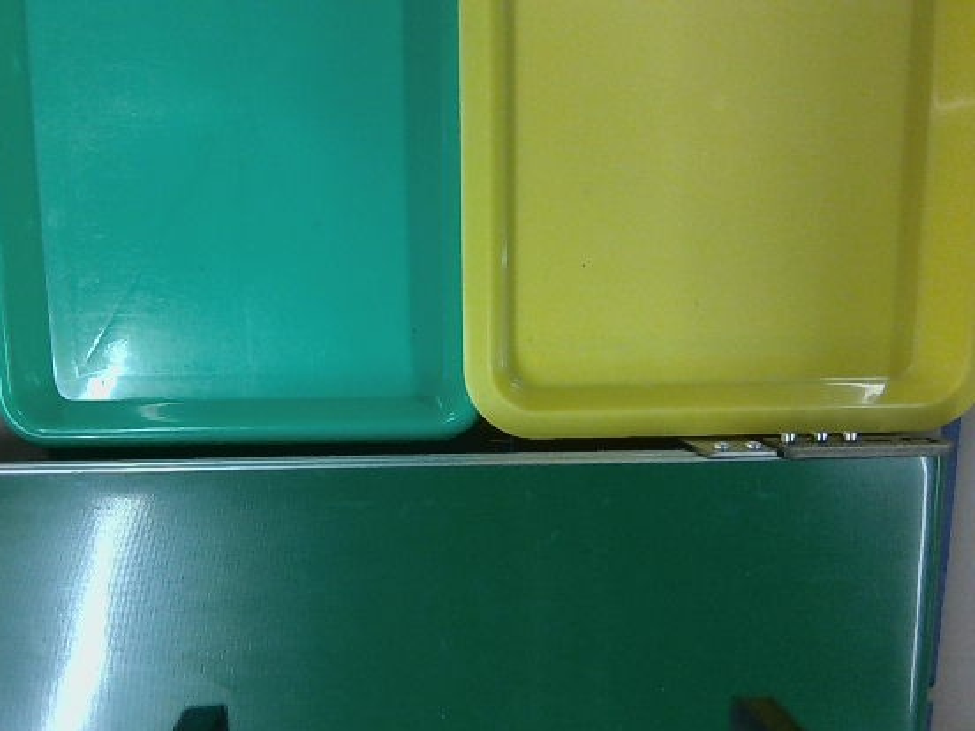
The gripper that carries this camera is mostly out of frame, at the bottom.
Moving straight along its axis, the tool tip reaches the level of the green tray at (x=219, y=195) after 28.2 centimeters.
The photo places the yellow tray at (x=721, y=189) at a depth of 42.2 centimeters.
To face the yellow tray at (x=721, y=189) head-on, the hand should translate 14.5 centimeters to the right and 14.8 centimeters up.
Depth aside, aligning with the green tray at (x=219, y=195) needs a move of 11.3 centimeters to the left and 14.6 centimeters up.
